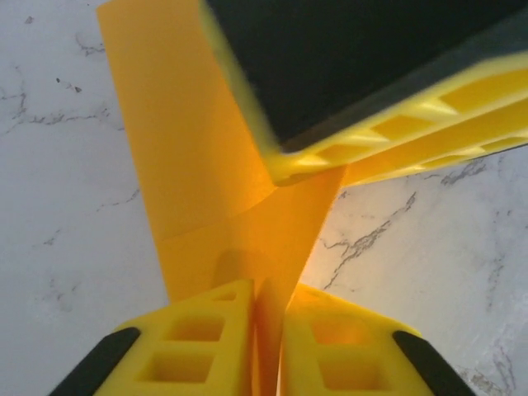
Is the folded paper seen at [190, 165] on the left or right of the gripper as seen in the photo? left
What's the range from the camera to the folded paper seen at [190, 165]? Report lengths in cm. 11cm
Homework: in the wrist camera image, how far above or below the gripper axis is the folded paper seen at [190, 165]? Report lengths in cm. up 3cm
